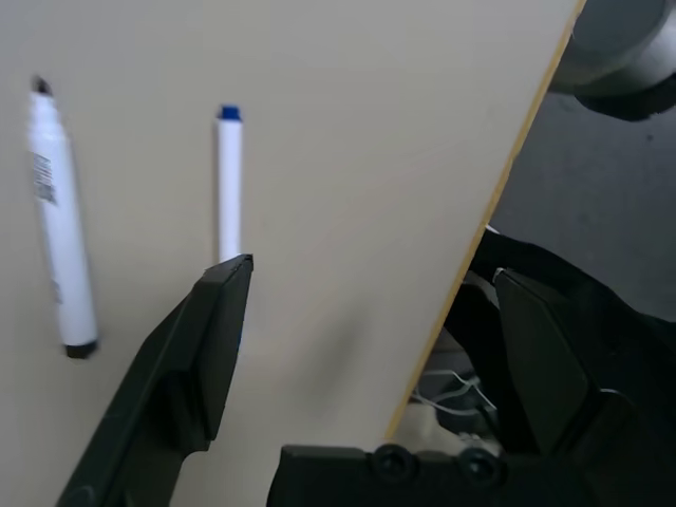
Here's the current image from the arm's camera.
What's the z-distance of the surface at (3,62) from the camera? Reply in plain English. The surface at (3,62) has a depth from the camera of 16.2cm.
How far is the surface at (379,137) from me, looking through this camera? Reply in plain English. As far as I can tell, the surface at (379,137) is 19.4cm from the camera.
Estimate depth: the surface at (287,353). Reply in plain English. The distance from the camera to the surface at (287,353) is 23.1cm.
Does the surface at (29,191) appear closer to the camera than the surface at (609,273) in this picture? yes
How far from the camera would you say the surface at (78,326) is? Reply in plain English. Measured from the camera, the surface at (78,326) is 20.5cm away.
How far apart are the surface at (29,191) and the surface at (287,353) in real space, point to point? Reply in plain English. From the surface at (29,191) to the surface at (287,353) it is 14.5cm.
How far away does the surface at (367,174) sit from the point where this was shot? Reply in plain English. Measured from the camera, the surface at (367,174) is 20.0cm away.
